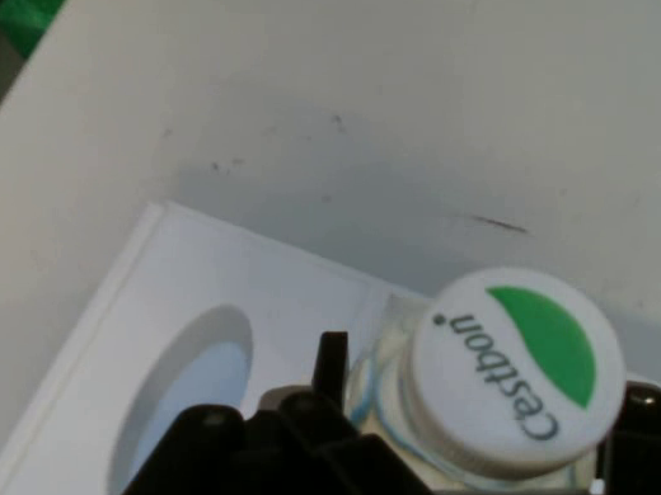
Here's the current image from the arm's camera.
Distance, the spot at pixel [74, 420] to the spot at pixel [111, 187]?
1: 40 millimetres
2: 173 millimetres
3: 84 millimetres
4: 359 millimetres
2
Estimate how far from the lens the spot at pixel [76, 277] is.
1: 406 millimetres
2: 1926 millimetres
3: 4198 millimetres
4: 884 millimetres
1
How much distance separates the camera from the spot at pixel [476, 383]?
1: 128 millimetres
2: 214 millimetres
1
